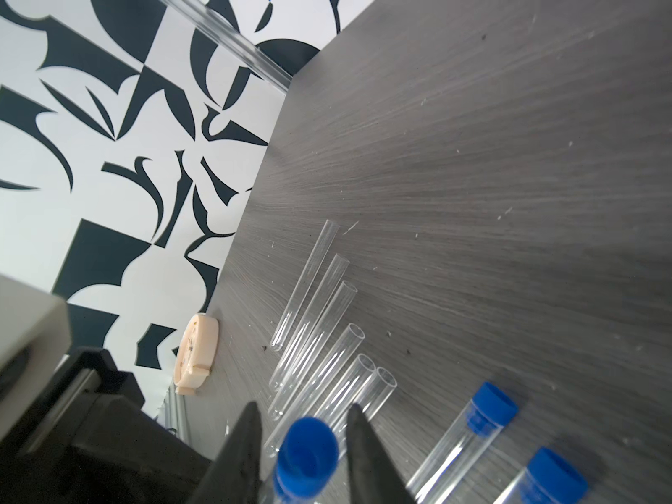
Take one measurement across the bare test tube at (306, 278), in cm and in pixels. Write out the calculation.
Physical span ~ 16.2 cm
Edges: (273, 349), (333, 221)
Span in the image = sqrt((333 - 273)**2 + (349 - 221)**2) = 141 px
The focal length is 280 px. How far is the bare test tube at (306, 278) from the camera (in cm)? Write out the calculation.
Depth = focal length * physical span / span in the image = 280 * 16.2 / 141 = 32.2 cm
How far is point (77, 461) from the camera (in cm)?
10.3
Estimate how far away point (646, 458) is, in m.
0.098
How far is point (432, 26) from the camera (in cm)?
28.4
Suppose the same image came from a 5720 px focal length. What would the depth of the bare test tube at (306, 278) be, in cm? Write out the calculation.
Depth = focal length * physical span / span in the image = 5720 * 16.2 / 141 = 657.2 cm
